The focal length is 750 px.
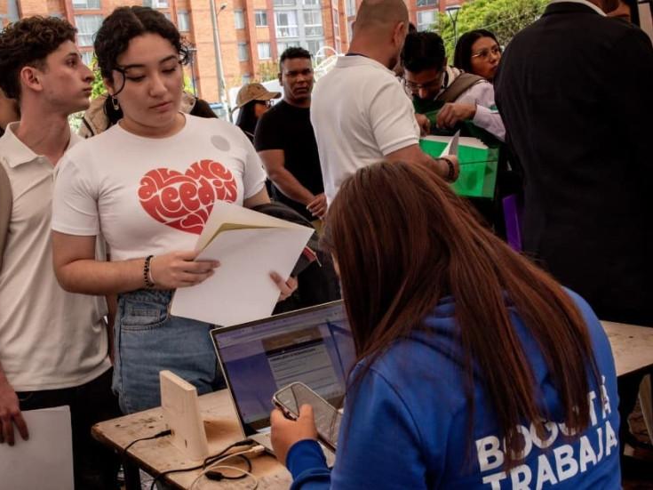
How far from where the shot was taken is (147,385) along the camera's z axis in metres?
1.85

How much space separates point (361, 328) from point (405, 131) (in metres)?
1.61

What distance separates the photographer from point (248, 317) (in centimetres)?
180

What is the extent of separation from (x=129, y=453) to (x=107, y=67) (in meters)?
0.91

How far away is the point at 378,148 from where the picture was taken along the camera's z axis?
2743 mm

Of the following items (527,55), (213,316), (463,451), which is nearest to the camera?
(463,451)

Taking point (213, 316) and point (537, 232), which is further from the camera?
point (537, 232)

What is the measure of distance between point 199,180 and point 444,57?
2.08 m

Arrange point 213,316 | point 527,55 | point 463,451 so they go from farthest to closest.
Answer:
point 527,55
point 213,316
point 463,451

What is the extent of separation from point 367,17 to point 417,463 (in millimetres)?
2127

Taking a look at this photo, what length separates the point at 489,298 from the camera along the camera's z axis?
40.4 inches

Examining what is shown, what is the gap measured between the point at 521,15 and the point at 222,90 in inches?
543

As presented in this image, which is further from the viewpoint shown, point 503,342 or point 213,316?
point 213,316

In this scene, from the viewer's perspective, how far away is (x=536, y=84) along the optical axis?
224cm

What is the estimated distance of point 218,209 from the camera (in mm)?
1573

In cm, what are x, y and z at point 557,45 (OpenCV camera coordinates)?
(66, -57, 218)

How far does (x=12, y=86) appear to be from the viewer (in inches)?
77.0

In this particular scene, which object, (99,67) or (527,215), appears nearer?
(99,67)

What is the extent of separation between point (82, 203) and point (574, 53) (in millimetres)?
1406

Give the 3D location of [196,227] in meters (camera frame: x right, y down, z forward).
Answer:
(-0.32, -0.04, 1.81)

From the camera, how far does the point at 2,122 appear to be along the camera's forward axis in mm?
2243

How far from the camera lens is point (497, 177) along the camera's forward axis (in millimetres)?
3388

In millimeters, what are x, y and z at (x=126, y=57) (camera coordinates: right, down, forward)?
(-477, -447, 1760)
